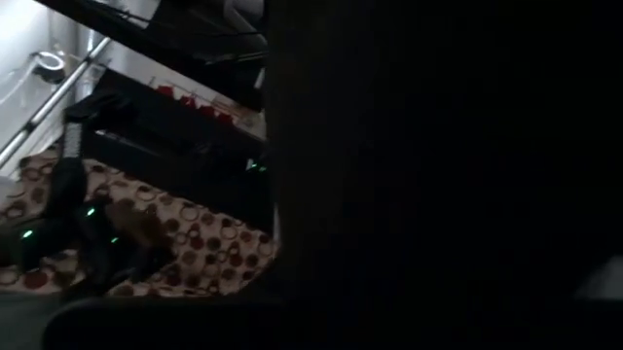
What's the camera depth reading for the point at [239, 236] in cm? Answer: roughly 235 cm
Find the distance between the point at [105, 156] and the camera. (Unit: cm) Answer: roughly 216 cm
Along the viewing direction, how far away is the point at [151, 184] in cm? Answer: roughly 223 cm
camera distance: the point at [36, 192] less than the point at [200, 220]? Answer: yes
